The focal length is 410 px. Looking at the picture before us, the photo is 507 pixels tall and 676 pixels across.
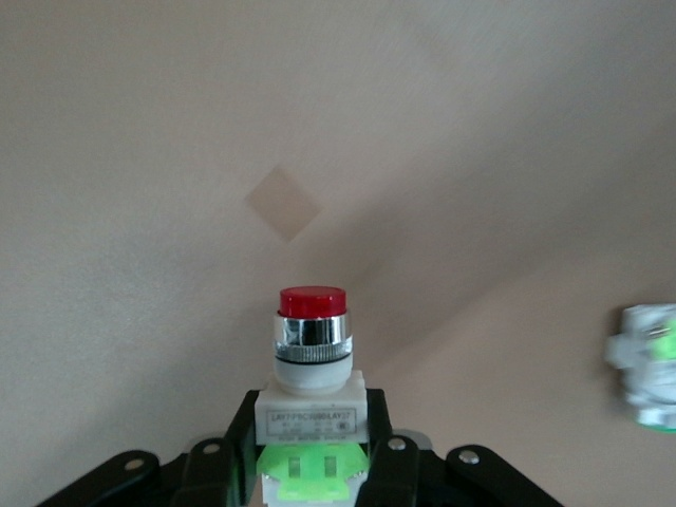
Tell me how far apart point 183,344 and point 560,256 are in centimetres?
19.7

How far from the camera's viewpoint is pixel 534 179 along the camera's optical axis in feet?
0.64

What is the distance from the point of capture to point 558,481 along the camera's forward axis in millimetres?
239

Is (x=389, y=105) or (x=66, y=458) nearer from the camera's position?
(x=389, y=105)

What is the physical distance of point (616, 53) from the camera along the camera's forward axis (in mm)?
183

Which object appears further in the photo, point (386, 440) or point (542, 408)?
point (542, 408)

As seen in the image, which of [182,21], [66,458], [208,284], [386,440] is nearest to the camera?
[386,440]

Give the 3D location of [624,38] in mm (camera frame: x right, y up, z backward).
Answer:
(127, 98, -182)

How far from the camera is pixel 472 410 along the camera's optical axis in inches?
8.85

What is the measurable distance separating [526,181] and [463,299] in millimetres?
65

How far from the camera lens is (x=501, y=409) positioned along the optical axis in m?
0.23

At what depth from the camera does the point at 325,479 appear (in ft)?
0.45

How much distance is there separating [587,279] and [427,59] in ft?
0.45

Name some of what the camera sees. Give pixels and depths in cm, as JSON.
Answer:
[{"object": "red button", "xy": [312, 365], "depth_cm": 13.7}]

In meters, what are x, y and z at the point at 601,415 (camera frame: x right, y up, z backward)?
(0.147, -0.089, -0.229)

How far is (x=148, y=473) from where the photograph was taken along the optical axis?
0.347 feet

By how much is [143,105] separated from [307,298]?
11.9cm

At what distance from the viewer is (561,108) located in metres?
0.19
